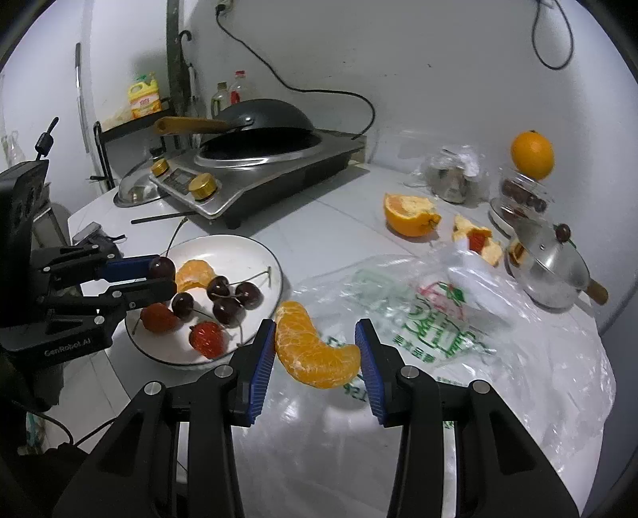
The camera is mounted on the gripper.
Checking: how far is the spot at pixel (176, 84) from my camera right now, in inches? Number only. 30
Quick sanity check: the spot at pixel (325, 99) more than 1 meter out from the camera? no
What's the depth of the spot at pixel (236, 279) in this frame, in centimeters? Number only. 28
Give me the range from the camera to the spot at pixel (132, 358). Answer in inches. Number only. 8
